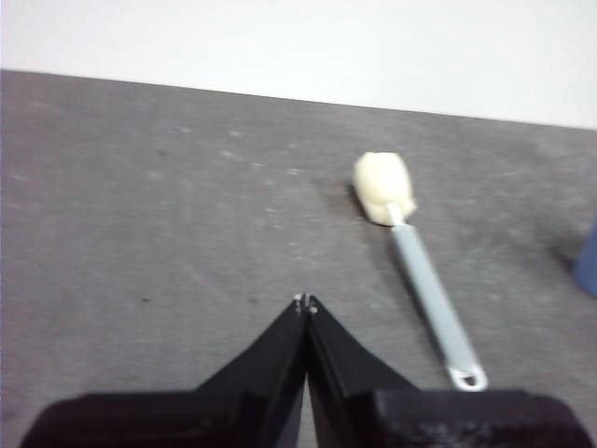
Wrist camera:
line length pixel (x=374, y=305) to pixel (x=124, y=241) (millimetres): 207
closer one (pixel (x=496, y=250), pixel (x=124, y=241)): pixel (x=124, y=241)
pixel (x=460, y=21) depth value (millimetres): 781
pixel (x=374, y=305) z-depth (millimetres): 331
more distant: pixel (x=77, y=112) or pixel (x=363, y=329): pixel (x=77, y=112)
